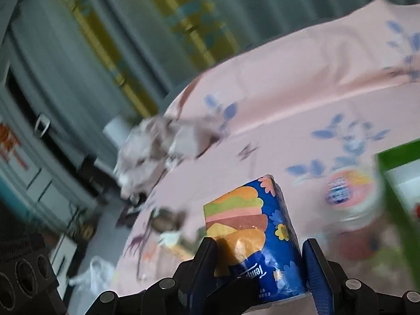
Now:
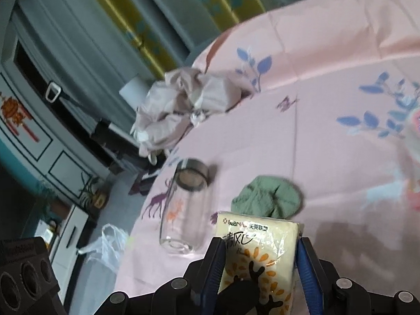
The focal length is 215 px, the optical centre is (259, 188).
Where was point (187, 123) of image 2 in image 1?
[162, 168]
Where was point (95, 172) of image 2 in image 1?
[83, 203]
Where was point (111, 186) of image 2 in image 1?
[98, 217]
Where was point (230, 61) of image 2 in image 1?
[199, 108]
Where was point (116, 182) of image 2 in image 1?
[103, 214]
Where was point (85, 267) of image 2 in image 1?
[75, 298]
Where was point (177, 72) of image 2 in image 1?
[151, 120]
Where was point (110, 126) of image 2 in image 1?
[96, 161]
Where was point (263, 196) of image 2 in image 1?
hidden
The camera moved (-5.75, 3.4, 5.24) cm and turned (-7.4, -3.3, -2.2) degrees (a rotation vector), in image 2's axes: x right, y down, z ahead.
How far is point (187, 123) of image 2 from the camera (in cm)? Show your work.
Same point in image 1: (162, 168)
Lens distortion: too large to triangulate
Estimated depth ~ 60.2 cm
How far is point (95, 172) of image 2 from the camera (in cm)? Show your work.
Same point in image 1: (83, 203)
Lens distortion: too large to triangulate
Estimated depth ~ 188.7 cm
